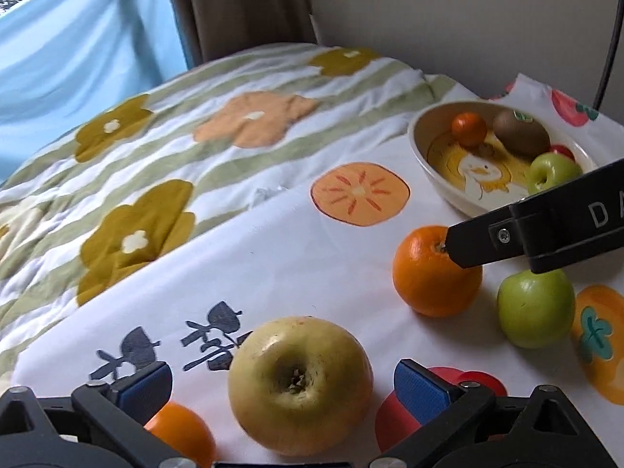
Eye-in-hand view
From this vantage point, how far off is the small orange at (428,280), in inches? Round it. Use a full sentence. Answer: Looking through the camera, the small orange at (428,280) is about 8 inches away.
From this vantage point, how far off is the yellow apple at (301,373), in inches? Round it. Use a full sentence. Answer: Looking through the camera, the yellow apple at (301,373) is about 6 inches away.
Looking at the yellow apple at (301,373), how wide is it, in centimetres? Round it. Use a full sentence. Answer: In reality, the yellow apple at (301,373) is 7 centimetres wide.
